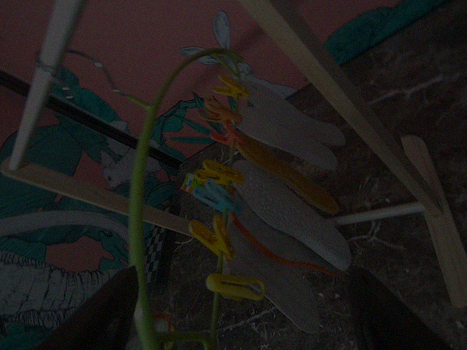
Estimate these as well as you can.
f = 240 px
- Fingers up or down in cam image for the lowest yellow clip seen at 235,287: down
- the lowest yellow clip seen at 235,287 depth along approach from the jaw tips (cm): 7.4
